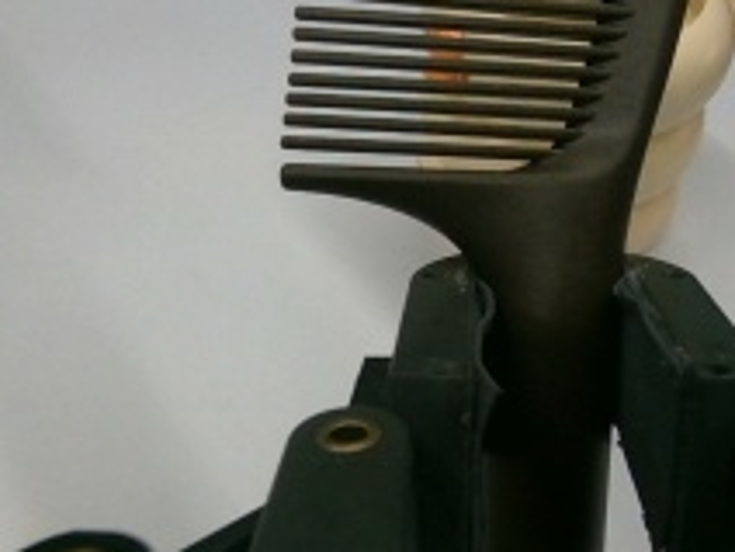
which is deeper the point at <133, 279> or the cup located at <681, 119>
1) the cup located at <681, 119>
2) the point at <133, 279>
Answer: 2) the point at <133, 279>
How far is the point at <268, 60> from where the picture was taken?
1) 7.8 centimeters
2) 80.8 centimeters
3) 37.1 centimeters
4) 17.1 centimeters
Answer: 3) 37.1 centimeters
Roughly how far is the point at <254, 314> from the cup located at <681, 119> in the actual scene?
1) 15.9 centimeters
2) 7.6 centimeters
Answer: 1) 15.9 centimeters
